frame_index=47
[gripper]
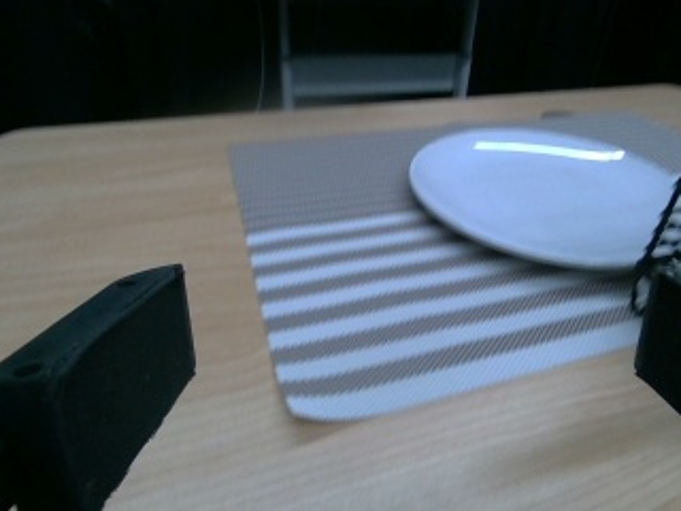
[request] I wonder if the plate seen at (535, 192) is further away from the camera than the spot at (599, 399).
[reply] Yes.
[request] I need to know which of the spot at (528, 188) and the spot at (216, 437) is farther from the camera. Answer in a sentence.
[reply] It would be the spot at (528, 188).
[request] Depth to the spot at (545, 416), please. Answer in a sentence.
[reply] It's about 19.0 cm away.
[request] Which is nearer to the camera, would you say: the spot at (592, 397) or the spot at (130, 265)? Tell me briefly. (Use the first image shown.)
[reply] The spot at (592, 397), it seems.
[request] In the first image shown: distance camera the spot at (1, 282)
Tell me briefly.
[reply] 26.2 cm from the camera.
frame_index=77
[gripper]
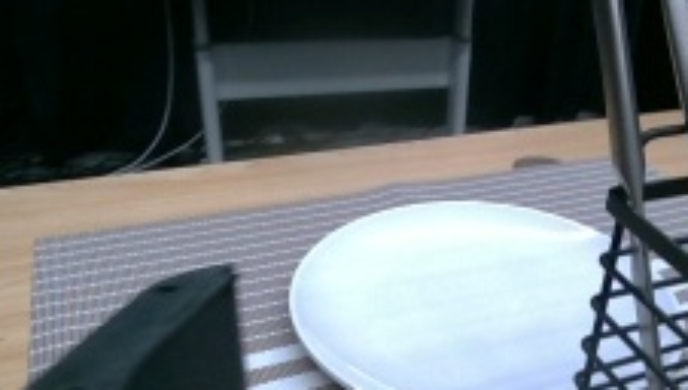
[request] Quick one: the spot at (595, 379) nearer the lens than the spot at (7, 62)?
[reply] Yes.
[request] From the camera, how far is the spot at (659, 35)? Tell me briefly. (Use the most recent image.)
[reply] 140.7 cm.
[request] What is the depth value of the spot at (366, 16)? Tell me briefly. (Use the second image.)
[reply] 202.9 cm, roughly.
